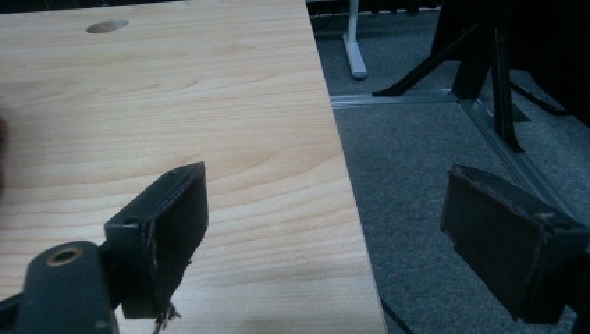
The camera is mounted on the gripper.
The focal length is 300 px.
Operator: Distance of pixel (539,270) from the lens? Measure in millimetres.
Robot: 63 mm.
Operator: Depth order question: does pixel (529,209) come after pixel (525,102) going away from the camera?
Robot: No.
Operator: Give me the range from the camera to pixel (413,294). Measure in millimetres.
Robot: 721 mm.
